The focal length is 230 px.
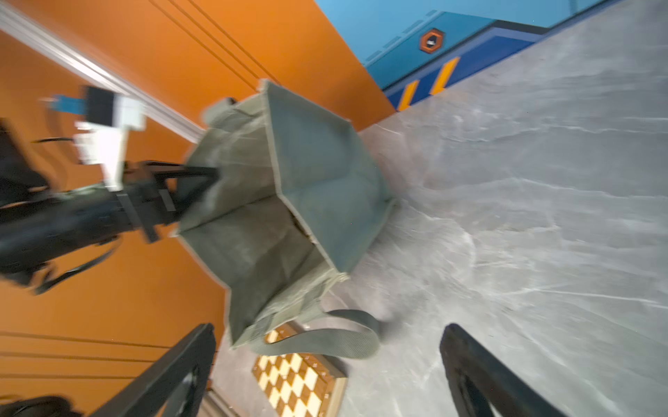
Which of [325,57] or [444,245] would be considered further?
[325,57]

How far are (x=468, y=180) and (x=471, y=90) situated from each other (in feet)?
0.662

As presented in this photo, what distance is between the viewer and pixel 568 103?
1.141ft

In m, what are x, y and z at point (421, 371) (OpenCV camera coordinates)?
(0.136, 0.226, 0.338)

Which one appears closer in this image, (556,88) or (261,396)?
(556,88)

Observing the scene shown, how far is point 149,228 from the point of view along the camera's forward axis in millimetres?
252

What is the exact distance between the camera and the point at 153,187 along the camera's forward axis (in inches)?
9.79

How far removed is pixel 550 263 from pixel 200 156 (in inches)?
18.28

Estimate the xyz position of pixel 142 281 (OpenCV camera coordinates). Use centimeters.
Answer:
(-54.6, 21.2, 68.9)

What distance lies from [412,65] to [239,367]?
0.832 m

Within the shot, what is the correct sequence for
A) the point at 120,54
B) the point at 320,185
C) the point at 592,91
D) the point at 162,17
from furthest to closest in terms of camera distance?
the point at 120,54 → the point at 162,17 → the point at 592,91 → the point at 320,185

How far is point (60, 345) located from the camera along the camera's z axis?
0.564 m

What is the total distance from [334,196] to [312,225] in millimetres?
70

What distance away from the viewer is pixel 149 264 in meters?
0.708

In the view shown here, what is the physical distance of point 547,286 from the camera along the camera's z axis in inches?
11.14

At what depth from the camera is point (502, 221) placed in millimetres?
344

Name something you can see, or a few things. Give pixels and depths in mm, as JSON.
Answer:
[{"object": "brown-and-cream chessboard", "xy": [300, 386], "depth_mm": 441}]

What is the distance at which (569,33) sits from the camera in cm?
38.9
